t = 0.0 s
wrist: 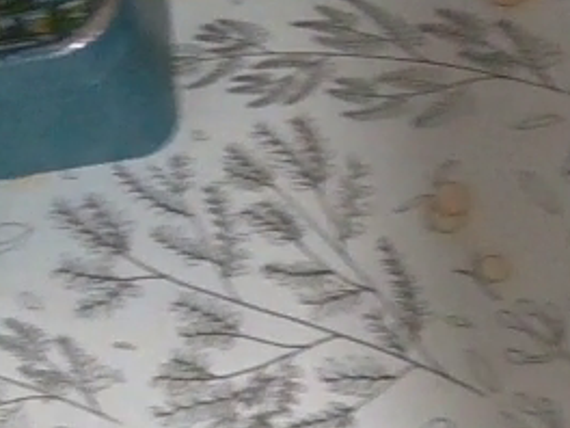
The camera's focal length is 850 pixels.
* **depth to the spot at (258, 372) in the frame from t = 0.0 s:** 21.5 centimetres
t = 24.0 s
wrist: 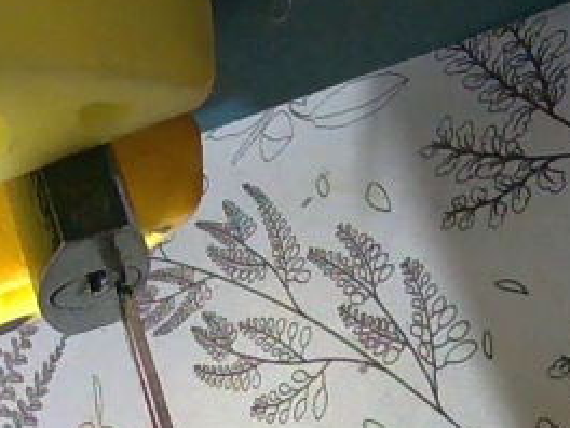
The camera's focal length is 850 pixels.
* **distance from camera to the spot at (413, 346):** 12.0 centimetres
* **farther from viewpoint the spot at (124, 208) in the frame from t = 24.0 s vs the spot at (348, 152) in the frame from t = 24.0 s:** The spot at (348, 152) in the frame from t = 24.0 s
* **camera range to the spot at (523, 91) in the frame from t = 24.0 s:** 12.3 centimetres
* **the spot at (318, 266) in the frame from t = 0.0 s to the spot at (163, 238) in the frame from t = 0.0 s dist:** 4.2 centimetres
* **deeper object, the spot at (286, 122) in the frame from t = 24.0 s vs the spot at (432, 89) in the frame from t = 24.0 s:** The spot at (286, 122) in the frame from t = 24.0 s
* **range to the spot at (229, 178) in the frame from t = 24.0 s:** 16.5 centimetres
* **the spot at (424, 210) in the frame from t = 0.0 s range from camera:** 22.2 centimetres
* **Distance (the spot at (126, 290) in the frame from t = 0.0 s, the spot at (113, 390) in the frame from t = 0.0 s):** 2.6 centimetres
